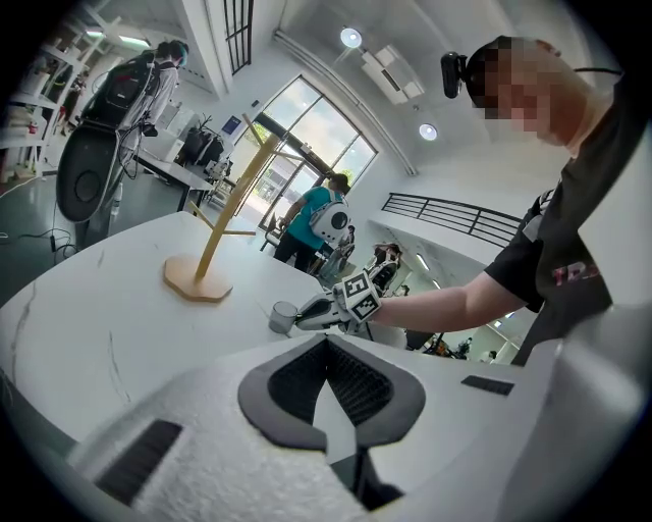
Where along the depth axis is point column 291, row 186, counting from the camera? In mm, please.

4177 millimetres

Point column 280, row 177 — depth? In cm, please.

398.9 centimetres

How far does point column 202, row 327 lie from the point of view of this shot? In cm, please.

20.4 centimetres

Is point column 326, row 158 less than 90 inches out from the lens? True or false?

False

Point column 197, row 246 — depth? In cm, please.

37.9 centimetres

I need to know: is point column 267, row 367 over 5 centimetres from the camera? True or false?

True

